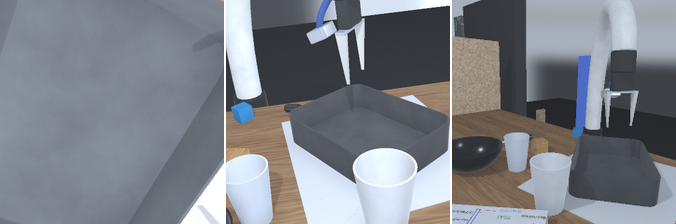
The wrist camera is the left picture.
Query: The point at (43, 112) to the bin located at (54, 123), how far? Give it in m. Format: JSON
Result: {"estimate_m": 0.013}
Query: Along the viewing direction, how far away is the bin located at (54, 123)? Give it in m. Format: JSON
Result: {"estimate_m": 0.213}
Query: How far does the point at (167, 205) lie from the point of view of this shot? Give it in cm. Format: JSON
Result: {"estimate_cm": 20.0}
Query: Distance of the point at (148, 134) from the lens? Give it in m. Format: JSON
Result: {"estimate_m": 0.224}
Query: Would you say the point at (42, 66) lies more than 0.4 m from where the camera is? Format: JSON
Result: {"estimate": false}
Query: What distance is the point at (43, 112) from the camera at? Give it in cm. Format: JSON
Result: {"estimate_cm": 21.0}
